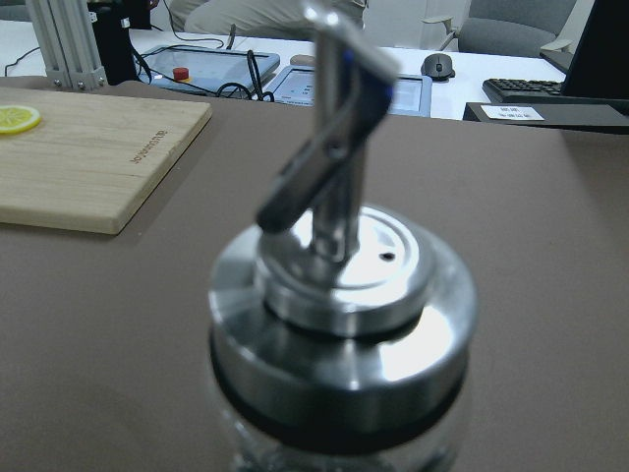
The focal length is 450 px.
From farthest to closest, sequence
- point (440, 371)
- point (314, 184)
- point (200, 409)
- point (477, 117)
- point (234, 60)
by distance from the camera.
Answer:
point (234, 60) → point (477, 117) → point (200, 409) → point (440, 371) → point (314, 184)

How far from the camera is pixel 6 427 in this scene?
23.2 cm

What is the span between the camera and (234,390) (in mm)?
160

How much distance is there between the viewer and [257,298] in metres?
0.165

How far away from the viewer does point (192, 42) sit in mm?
1141

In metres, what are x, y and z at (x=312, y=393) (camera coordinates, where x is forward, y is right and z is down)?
(0.144, -0.001, 0.050)

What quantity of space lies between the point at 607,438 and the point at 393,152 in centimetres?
32.3

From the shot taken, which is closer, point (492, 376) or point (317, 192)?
point (317, 192)

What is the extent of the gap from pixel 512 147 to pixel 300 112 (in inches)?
9.83

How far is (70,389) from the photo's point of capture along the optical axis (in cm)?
25.0

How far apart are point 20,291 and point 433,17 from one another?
2.325 m

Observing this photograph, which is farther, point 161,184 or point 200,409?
point 161,184

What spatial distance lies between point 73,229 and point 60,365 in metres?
0.134

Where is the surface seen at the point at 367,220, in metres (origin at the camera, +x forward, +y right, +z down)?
(0.174, 0.020, -0.005)

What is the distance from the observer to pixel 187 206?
39.5cm

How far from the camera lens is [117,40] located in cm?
66.9

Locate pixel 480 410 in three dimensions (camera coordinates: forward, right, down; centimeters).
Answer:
(24.7, 8.9, 9.6)

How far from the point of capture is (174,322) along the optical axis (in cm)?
29.1

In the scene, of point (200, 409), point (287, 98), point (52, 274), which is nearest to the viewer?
point (200, 409)

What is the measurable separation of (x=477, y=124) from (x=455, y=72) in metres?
0.515

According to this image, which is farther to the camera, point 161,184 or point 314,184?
point 161,184

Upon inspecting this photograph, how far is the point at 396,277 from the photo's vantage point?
156 millimetres

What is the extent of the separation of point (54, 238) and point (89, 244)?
3.0 centimetres
